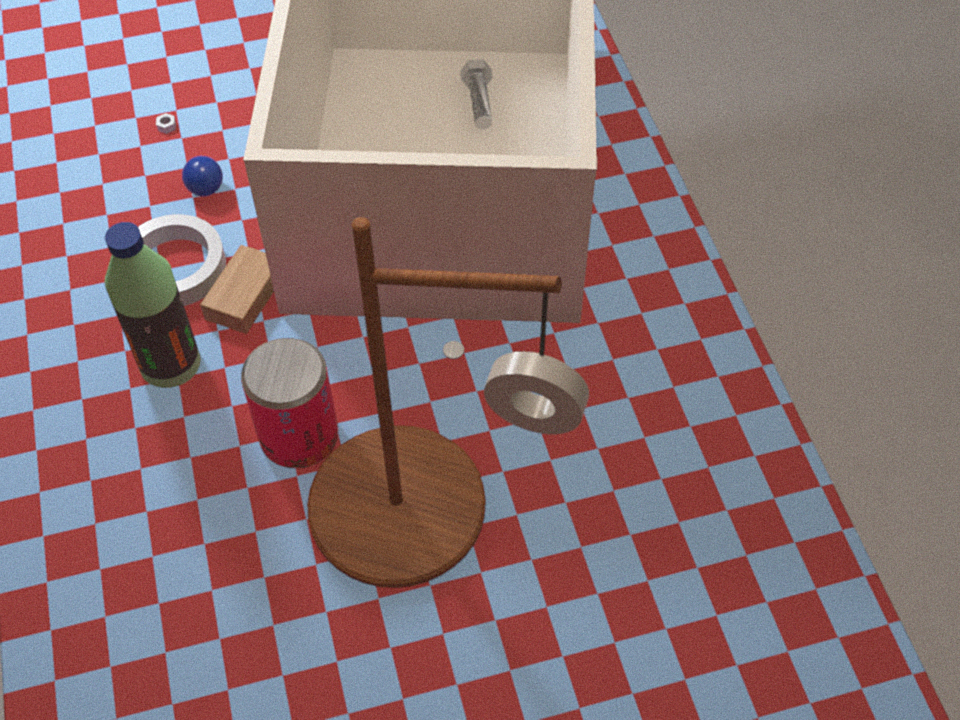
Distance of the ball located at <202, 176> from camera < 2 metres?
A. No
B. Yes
B
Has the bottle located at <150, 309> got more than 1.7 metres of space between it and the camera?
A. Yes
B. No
B
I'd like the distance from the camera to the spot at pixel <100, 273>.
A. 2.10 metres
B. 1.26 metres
B
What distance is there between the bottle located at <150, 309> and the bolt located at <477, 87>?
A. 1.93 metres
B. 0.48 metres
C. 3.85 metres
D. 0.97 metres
B
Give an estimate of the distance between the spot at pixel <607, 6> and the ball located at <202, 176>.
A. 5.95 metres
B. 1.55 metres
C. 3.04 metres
B
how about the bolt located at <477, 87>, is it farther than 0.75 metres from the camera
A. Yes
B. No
A
